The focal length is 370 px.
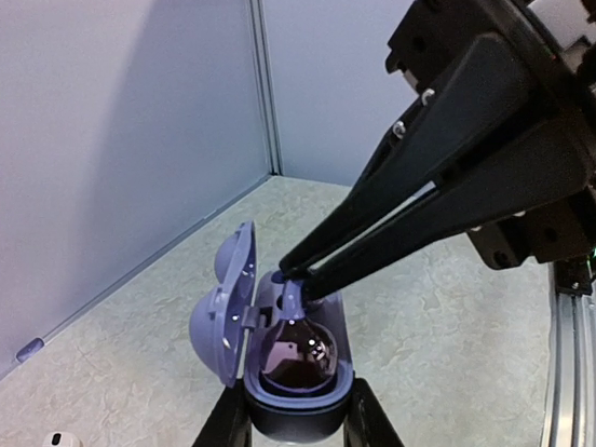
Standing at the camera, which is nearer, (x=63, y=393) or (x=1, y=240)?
(x=63, y=393)

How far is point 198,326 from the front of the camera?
0.08m

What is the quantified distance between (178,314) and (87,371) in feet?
0.58

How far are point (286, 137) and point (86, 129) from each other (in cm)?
57.7

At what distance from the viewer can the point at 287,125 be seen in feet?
3.26

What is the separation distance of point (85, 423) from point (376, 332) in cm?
42.0

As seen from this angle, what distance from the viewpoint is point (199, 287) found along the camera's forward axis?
2.028 feet

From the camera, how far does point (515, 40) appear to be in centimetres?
7.7

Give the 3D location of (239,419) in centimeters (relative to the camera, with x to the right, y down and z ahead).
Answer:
(-1.3, 4.5, 7.5)

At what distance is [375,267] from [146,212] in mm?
706

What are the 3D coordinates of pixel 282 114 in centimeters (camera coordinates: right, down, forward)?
(-4.3, -29.9, 98.5)

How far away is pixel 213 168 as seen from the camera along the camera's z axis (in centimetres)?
85.4

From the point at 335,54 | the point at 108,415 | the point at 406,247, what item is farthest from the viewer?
the point at 335,54

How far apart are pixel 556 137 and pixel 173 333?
0.56m

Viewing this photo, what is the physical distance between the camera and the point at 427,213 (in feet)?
0.26

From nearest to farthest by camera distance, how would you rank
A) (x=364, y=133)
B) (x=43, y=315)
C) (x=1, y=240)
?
(x=1, y=240) → (x=43, y=315) → (x=364, y=133)

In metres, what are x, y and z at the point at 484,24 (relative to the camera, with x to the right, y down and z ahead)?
(0.051, -0.053, 0.081)

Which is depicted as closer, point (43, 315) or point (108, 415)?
point (108, 415)

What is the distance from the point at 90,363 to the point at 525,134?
1.945 feet

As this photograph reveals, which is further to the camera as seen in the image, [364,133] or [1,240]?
[364,133]

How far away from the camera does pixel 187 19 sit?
681 mm

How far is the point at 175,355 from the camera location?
48.7cm

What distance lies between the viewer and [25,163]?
18.36 inches
